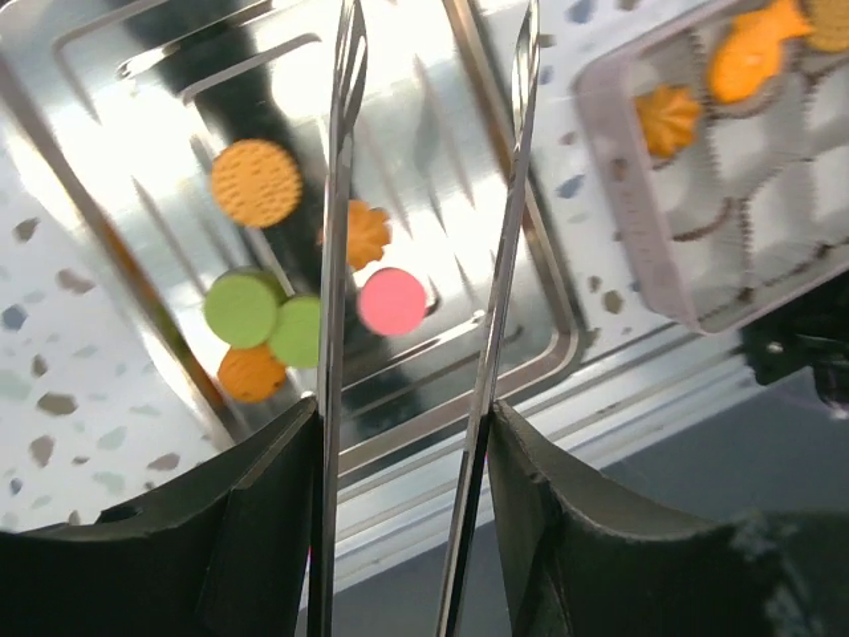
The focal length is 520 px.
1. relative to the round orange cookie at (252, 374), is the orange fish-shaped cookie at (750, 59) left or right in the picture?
right
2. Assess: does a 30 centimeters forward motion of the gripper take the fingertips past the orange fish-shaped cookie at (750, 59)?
yes
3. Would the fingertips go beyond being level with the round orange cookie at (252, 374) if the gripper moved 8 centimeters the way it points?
no
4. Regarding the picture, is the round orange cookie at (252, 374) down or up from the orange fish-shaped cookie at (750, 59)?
down
